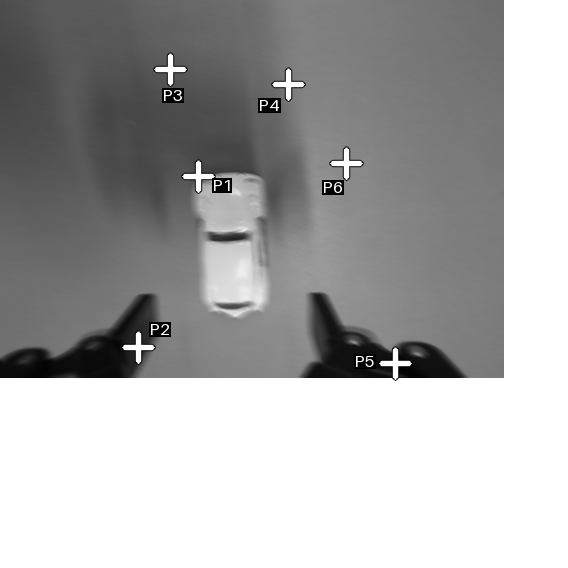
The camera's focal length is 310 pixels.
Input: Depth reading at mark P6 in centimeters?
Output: Depth: 22.0 centimeters.
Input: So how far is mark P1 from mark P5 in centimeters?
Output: Approximately 16.4 centimeters.
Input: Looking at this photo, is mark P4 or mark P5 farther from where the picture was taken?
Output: Mark P4 is more distant.
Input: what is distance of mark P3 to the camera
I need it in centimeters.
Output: 21.1 centimeters.
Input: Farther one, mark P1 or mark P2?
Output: Mark P1.
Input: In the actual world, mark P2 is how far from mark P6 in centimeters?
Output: They're about 17.1 centimeters apart.
